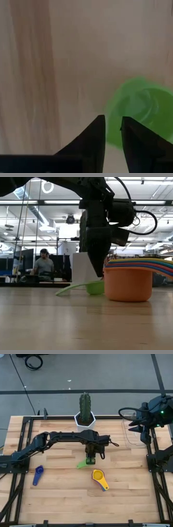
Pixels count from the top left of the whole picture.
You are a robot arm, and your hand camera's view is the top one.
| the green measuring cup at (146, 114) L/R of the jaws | right |
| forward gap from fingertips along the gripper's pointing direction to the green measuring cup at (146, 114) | 40 millimeters |
